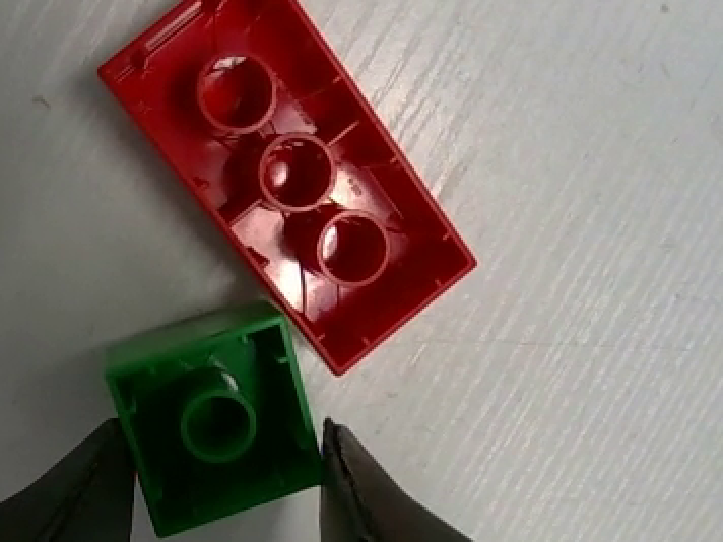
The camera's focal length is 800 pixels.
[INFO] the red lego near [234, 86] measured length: 2.5 in
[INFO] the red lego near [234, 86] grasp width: 1.2 in
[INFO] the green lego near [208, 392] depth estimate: 5.1 in
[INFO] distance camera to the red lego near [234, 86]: 5.0 in
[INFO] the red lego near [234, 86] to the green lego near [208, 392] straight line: 1.9 in
